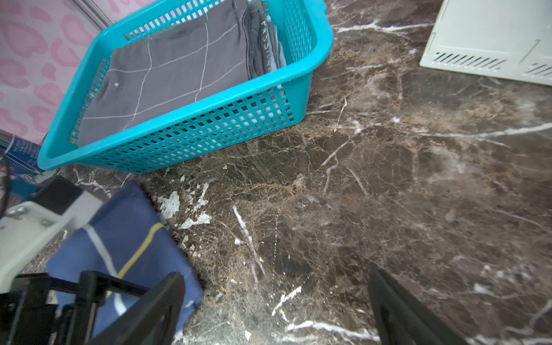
Input: what's the in-plane offset to the grey grid-lined cloth at (188, 62) from the tool tip's line
[A] left: 12.2 cm, down: 9.6 cm [B] right: 12.2 cm, down: 9.6 cm [C] right: 12.2 cm, up: 9.6 cm [D] left: 12.2 cm, up: 9.6 cm
Output: D
Input: what's the in-plane offset to the teal basket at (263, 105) from the tool tip's line
[A] left: 1.3 cm, up: 5.5 cm [B] left: 1.3 cm, down: 5.5 cm
Output: A
Input: how far do the fingers have to go forward to get to the teal basket
[A] 15.3 cm [B] 7.2 cm
Output: A
Input: Robot, how far forward along the approach axis is the grey grid-lined cloth at (188, 62) from your fingertips?
[A] 24.4 cm [B] 17.2 cm
Output: A
